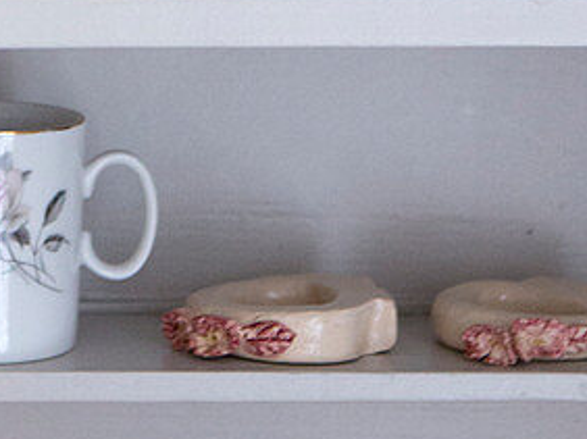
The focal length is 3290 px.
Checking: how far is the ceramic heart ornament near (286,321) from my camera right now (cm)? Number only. 102.8
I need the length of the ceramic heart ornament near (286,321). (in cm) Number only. 7.5
